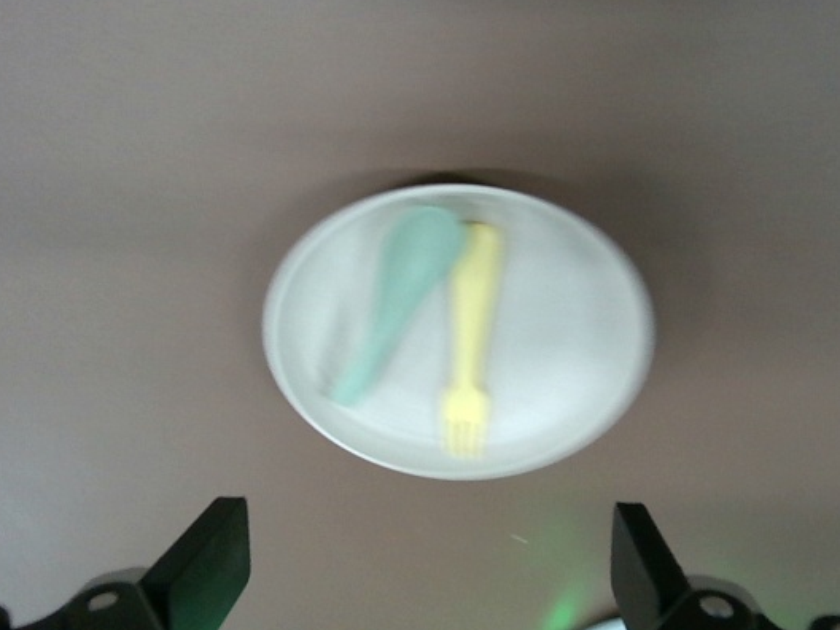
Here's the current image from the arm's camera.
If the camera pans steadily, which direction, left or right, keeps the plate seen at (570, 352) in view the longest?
Right
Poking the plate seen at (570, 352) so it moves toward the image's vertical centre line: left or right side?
Right
